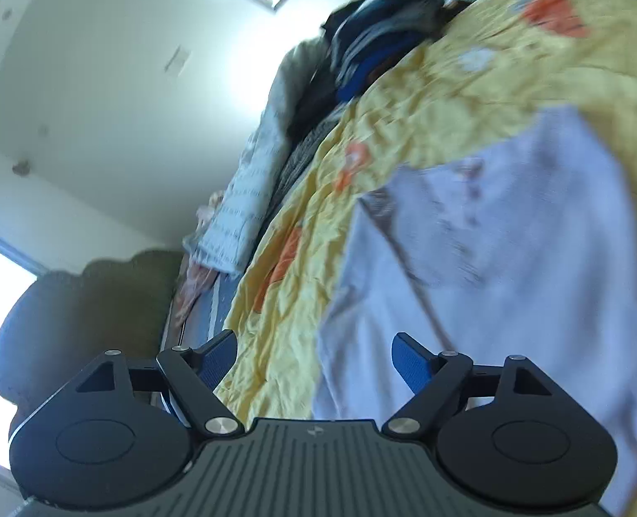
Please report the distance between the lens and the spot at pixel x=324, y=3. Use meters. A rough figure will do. The depth is 1.42 m.
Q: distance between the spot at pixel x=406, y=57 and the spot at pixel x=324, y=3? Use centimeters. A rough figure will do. ~158 cm
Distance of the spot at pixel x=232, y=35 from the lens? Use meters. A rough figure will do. Approximately 1.45 m.
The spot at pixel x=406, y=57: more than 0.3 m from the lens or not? yes
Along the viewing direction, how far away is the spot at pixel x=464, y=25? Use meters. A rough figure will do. It's roughly 0.35 m from the lens.
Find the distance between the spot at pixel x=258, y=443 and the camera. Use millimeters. 48 mm, roughly.
